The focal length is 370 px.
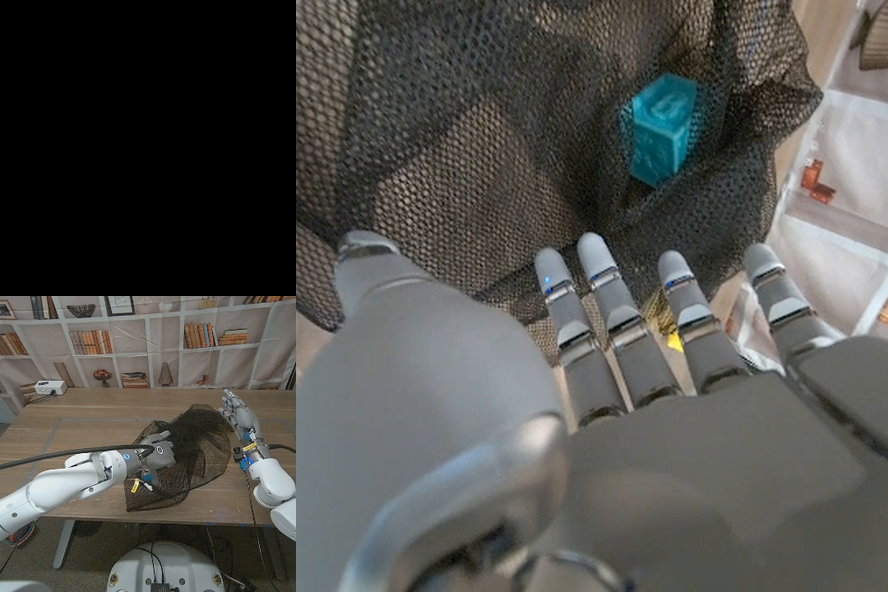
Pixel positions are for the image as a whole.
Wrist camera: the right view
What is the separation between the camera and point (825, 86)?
0.557m

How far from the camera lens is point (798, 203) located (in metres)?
0.666

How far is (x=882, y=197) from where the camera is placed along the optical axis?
574mm

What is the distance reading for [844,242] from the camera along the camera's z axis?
2.112ft

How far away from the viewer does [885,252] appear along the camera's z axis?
608mm

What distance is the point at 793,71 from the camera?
0.734 ft

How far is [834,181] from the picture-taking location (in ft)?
2.001

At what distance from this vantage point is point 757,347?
0.899 metres
